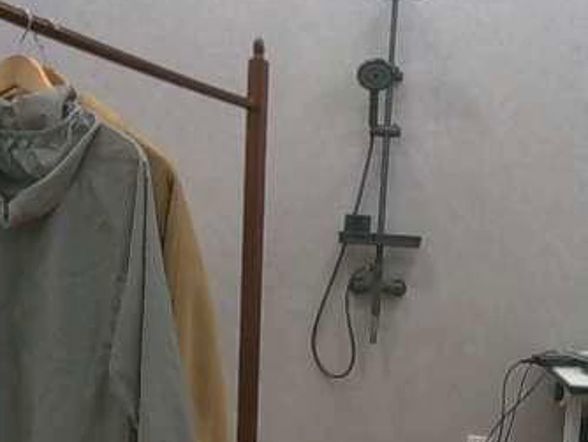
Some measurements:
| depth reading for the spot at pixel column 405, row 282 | 2.41 m |
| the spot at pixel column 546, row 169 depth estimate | 2.35 m |
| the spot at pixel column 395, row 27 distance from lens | 2.38 m |
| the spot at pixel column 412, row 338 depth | 2.40 m |
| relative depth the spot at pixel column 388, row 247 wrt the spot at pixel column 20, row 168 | 1.37 m |
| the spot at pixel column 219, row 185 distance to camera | 2.51 m |
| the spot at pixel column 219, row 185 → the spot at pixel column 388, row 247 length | 0.63 m |
